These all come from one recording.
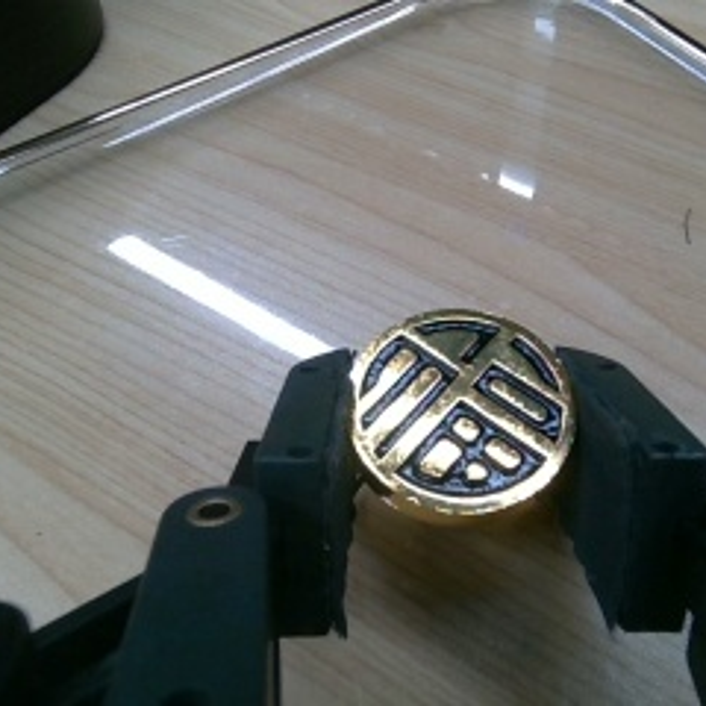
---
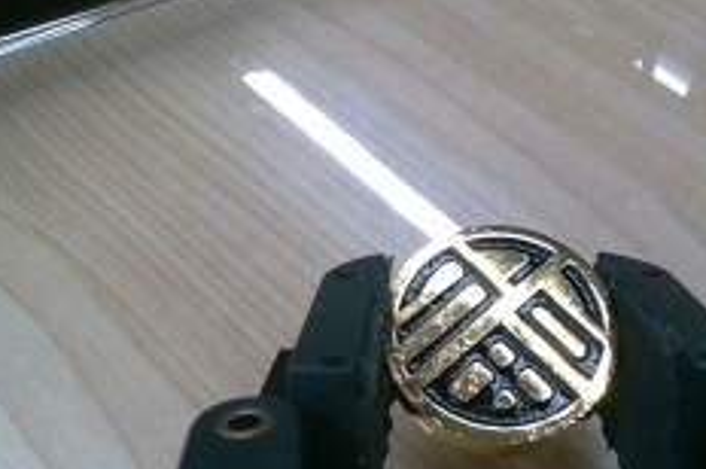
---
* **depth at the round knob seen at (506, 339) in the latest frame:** 3.3 inches.
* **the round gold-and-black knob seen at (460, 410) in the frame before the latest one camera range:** 3.0 inches.
